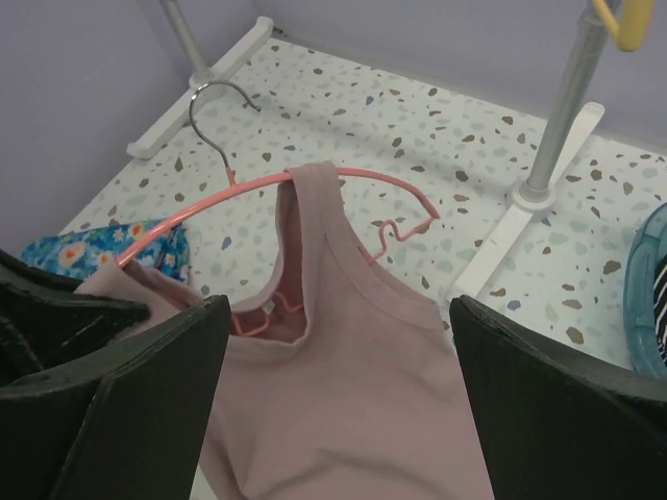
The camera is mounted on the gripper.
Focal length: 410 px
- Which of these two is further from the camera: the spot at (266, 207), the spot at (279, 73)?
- The spot at (279, 73).
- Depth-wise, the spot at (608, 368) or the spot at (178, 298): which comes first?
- The spot at (608, 368).
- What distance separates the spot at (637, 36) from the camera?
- 17.6 centimeters.
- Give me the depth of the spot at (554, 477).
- 7.8 centimeters.
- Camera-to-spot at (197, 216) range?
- 60.5 centimeters.
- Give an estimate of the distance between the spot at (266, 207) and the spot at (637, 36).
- 48.3 centimeters.
